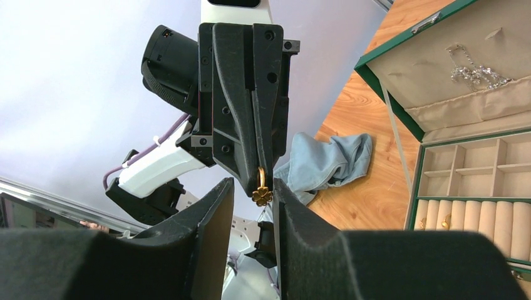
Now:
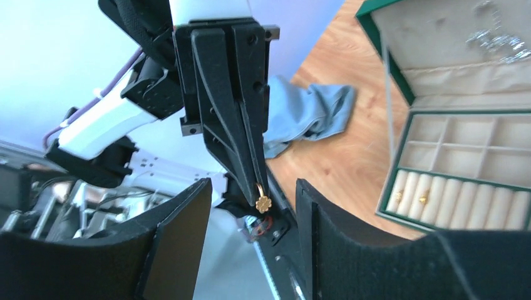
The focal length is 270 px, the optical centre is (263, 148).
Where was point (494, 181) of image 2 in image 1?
[509, 197]
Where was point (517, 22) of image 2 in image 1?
[485, 57]
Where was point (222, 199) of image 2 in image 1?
[254, 248]
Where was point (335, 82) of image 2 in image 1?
[353, 133]
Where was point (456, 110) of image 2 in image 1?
[462, 138]
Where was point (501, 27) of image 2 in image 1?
[473, 62]
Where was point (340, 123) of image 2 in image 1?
[362, 167]
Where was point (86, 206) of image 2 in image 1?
hidden
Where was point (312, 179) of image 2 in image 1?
[340, 225]
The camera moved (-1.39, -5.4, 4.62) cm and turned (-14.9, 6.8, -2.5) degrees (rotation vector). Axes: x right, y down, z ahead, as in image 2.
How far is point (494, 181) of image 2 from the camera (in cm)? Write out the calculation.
In image 1: (509, 197)
Lens distortion: small
Without the rotation = (509, 197) rotated by (14.9, -6.8, 2.5) degrees = (452, 134)
Shift in y = 134 - 181 = -47 px
Pixels from centre = 134 - 148 = -14 px
Depth = (focal length * move down - pixels from centre * move ahead) / shift = (270 * (-5.4) - (-14) * 4.62) / (-47) = (-1458 - (-64.68)) / (-47) = -1393.32 / (-47) = 29.6 cm
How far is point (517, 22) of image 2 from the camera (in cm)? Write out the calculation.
In image 1: (485, 57)
Lens distortion: small
Without the rotation = (485, 57) rotated by (14.9, -6.8, 2.5) degrees = (464, -8)
Shift in x = 464 - 517 = -53 px
Pixels from centre = 464 - 263 = 201 px
Depth = (focal length * move right - pixels from centre * move ahead) / shift = (270 * (-1.39) - 201 * 4.62) / (-53) = (-375.3 - 928.62) / (-53) = -1303.92 / (-53) = 24.6 cm
